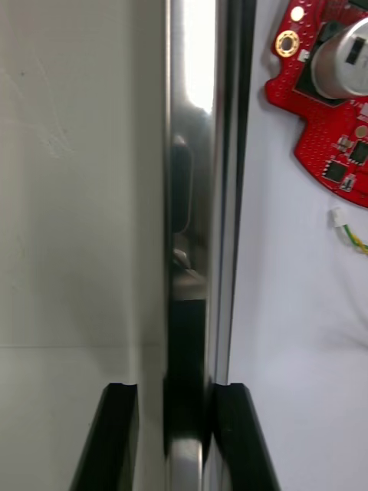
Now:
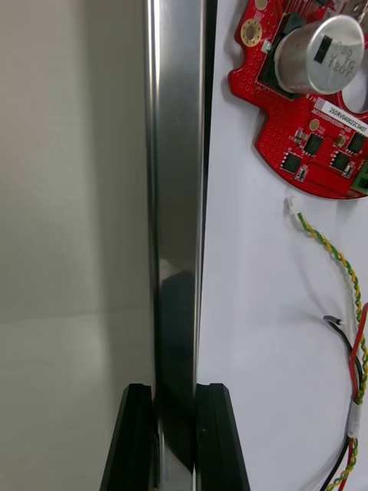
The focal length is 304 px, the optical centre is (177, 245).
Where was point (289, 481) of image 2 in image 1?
out of view
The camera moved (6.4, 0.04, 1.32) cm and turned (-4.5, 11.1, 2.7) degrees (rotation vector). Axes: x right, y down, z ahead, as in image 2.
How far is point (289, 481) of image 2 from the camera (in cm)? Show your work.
Match in image 1: out of view, so can't triangulate
Estimated depth ≈ 19.2 cm
